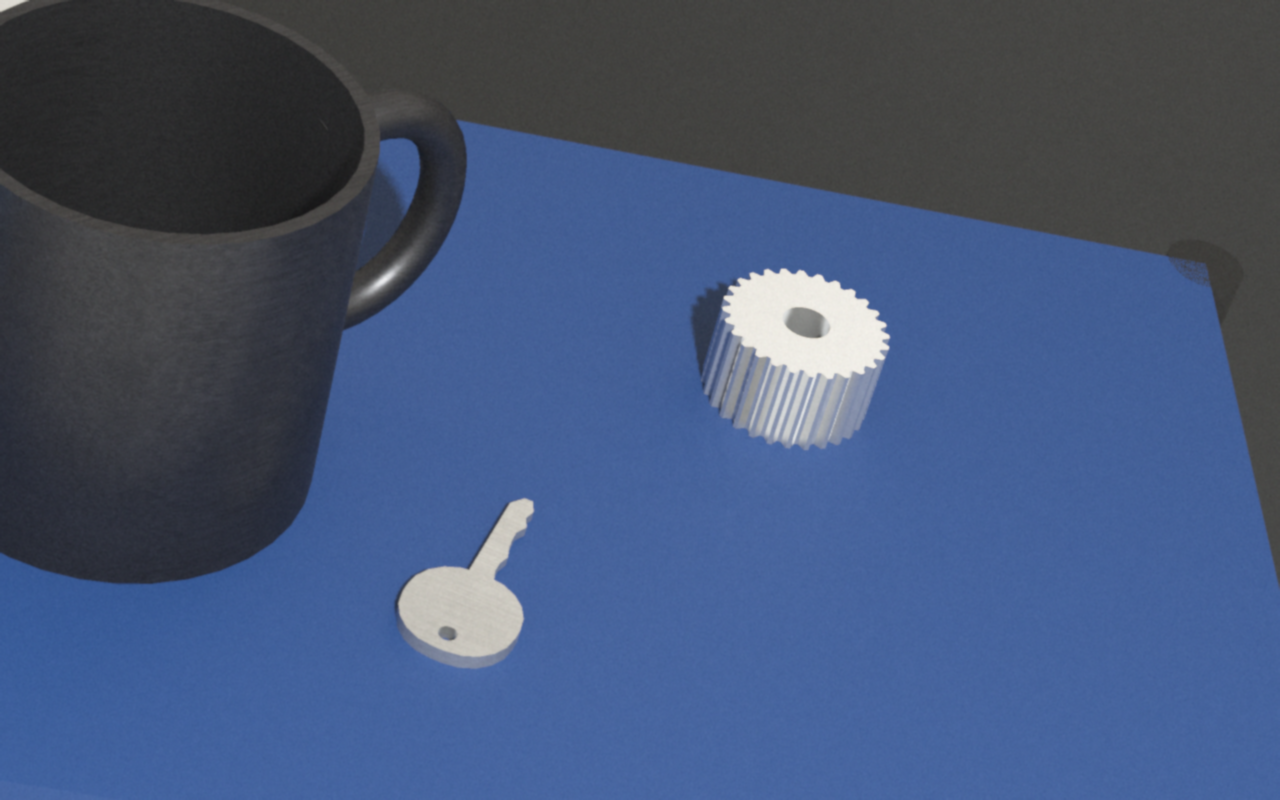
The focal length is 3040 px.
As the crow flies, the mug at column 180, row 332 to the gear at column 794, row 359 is 15.9 centimetres.
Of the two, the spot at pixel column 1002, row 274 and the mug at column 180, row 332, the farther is the spot at pixel column 1002, row 274.
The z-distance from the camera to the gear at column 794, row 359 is 66.1 centimetres.
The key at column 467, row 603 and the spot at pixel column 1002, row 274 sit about 19.7 centimetres from each other.
